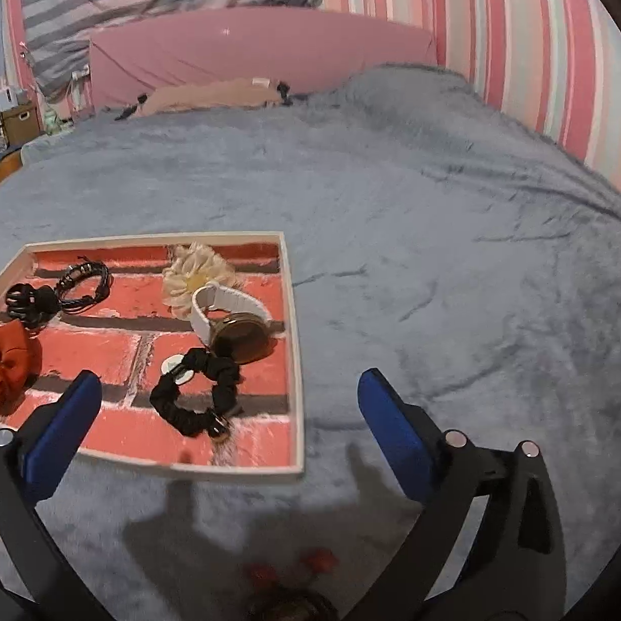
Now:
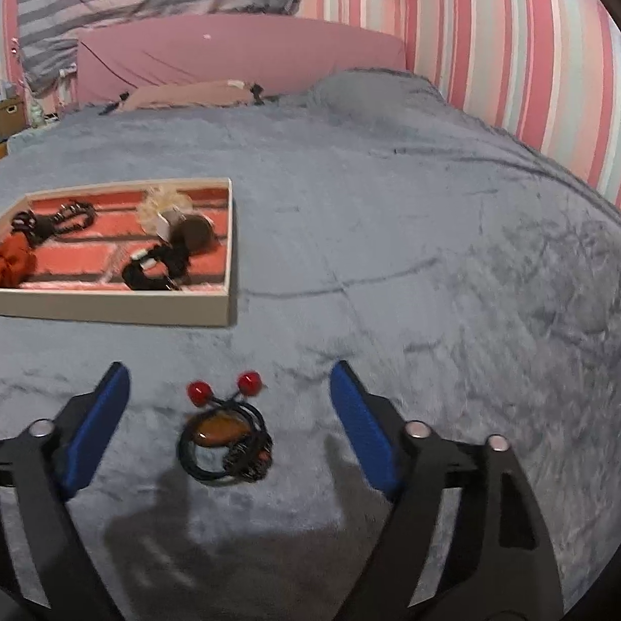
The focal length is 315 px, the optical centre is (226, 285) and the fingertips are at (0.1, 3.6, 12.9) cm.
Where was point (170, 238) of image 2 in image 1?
[211, 342]
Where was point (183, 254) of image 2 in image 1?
[232, 374]
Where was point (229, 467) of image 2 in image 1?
out of view
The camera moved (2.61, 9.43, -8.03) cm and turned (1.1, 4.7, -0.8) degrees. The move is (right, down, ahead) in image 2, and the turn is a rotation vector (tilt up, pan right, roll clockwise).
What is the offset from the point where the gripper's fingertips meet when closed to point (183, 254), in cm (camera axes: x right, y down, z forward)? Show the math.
Match in image 1: (232, 374)
Lens distortion: small
With the camera's turn undone = (232, 374) rotated by (-1.1, -4.7, 0.8) degrees = (205, 381)
Shift in y = 381 - 254 = 127 px
Pixels from centre = 381 - 285 = 96 px
Depth = (focal length * move down - pixels from centre * move ahead) / shift = (315 * 9.43 - 96 * (-8.03)) / 127 = (2970.45 - (-770.88)) / 127 = 3741.33 / 127 = 29.5 cm
Right of the camera = (x - centre x) * depth / focal length = (183 - 226) * 29.5 / 315 = -4.0 cm
Down from the camera = (y - centre y) * depth / focal length = (254 - 285) * 29.5 / 315 = -2.9 cm
From the fingertips = (right, down, depth) - fingertips = (-4.0, -2.9, 29.5) - (0.1, 3.6, 12.9) = (-4.1, -6.5, 16.6) cm
Is that point where the fingertips would close? no
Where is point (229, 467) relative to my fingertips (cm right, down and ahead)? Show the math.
Match in image 1: out of view, so can't triangulate
Depth: about 15.1 cm
Right of the camera: about 0.2 cm
Down from the camera: about 10.0 cm
From the fingertips = (right, down, depth) - fingertips = (0.2, 10.0, 15.1) - (0.1, 3.6, 12.9) = (0.1, 6.4, 2.2) cm
Is that point where the fingertips would close? no
